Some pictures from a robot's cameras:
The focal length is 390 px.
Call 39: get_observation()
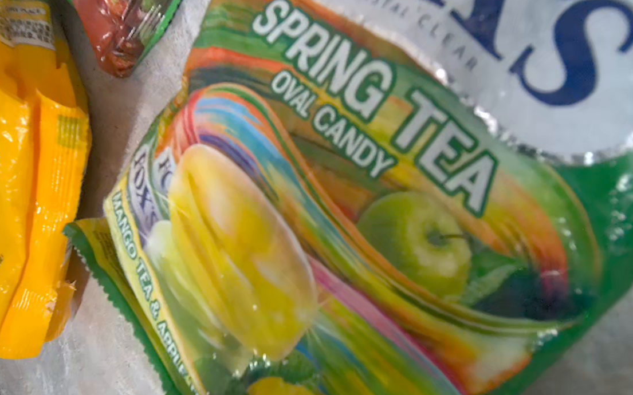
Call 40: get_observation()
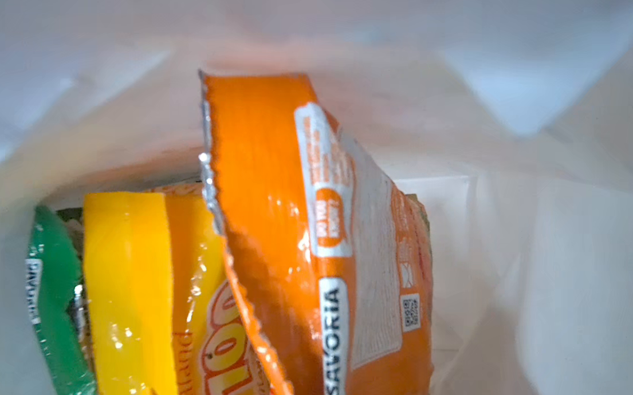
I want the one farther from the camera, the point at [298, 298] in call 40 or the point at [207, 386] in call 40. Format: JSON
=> {"answer": "point at [207, 386] in call 40"}
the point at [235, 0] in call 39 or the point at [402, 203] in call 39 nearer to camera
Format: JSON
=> {"answer": "point at [402, 203] in call 39"}
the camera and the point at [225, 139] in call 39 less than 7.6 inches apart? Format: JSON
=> {"answer": true}
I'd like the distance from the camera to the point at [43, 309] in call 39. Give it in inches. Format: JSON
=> {"answer_in": 6.9}
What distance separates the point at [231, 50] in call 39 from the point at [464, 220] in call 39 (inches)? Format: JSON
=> {"answer_in": 2.4}
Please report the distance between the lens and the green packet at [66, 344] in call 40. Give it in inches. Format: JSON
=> {"answer_in": 6.0}
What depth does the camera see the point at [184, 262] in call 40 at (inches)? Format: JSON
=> {"answer_in": 5.4}
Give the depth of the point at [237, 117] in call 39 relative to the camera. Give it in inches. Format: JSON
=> {"answer_in": 3.3}
